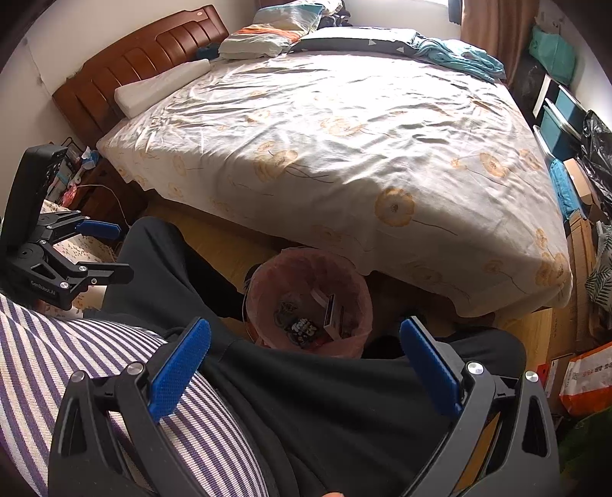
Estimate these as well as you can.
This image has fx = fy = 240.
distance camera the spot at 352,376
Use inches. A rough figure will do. 9 in
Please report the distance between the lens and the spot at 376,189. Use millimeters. 355 mm
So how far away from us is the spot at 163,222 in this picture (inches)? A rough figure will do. 19 in
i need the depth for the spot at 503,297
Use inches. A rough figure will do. 13 in
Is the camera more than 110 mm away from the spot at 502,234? yes
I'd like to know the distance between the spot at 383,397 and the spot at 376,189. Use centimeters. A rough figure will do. 30 cm
